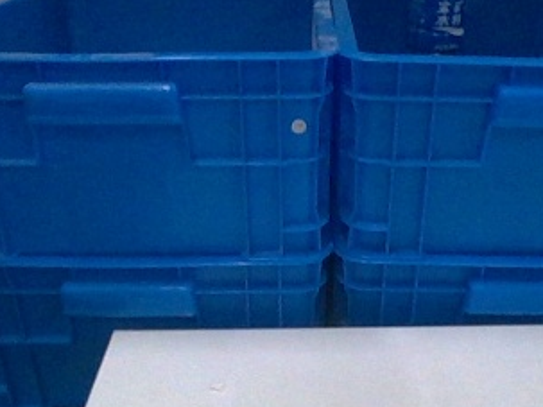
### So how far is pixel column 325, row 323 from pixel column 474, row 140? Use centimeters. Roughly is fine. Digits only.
20

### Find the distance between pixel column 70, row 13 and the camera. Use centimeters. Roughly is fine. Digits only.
91

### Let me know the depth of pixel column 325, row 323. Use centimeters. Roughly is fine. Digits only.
61

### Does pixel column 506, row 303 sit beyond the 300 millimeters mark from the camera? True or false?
True

